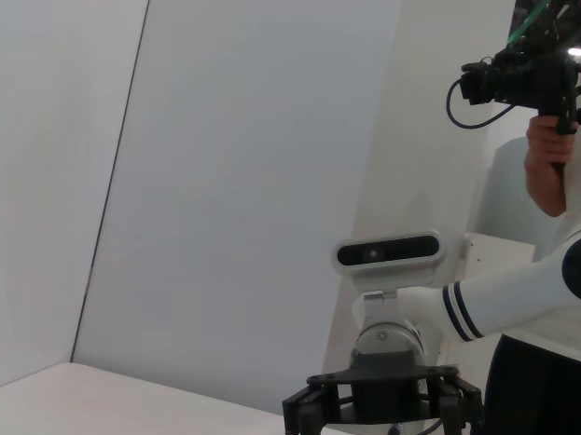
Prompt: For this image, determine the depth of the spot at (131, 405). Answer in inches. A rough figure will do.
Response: It's about 29 in away.

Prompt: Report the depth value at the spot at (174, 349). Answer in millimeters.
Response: Roughly 853 mm from the viewpoint.

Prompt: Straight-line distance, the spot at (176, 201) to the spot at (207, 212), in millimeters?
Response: They're about 50 mm apart.

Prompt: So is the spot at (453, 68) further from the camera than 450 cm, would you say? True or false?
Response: false

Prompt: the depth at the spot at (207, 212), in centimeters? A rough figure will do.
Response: I'd say 87 cm.

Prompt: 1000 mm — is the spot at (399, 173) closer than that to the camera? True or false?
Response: false

